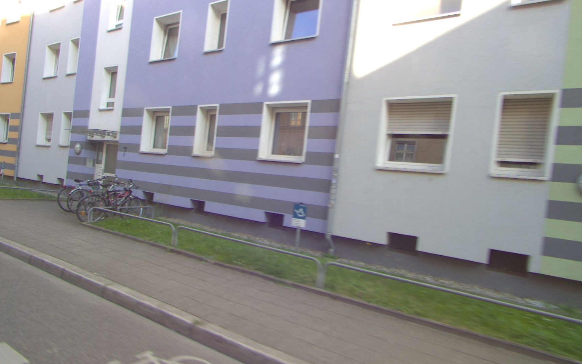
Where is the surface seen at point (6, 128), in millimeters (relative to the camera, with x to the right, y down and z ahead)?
(-13799, -2489, 15780)

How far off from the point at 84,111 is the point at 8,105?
653cm

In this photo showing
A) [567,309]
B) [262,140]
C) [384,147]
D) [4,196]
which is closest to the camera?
[567,309]

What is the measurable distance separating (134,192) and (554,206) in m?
10.4

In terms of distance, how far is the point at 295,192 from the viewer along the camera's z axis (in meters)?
7.54

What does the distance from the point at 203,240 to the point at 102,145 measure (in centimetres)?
804

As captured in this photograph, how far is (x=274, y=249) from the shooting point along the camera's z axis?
6.71m

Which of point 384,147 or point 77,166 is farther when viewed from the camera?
point 77,166

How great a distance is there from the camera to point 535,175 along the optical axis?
567cm

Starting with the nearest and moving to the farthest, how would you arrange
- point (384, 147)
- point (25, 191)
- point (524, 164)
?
point (524, 164) < point (384, 147) < point (25, 191)

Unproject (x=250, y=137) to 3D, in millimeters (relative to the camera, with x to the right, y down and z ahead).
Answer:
(-999, -1041, 8204)

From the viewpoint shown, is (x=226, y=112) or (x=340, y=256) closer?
(x=340, y=256)

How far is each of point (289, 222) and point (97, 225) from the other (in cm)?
440

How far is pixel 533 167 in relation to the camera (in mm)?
5724

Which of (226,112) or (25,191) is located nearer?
(226,112)

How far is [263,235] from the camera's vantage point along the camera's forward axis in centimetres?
807

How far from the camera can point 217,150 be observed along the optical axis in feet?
28.7

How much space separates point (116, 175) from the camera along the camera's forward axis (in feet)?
35.7

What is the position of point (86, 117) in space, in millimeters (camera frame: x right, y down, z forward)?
(-7543, -2283, 12102)

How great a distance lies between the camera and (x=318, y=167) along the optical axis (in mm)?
7280

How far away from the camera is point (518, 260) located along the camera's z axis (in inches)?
222

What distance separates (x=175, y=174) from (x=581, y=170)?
8.89m

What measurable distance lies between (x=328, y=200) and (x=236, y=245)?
84.7 inches
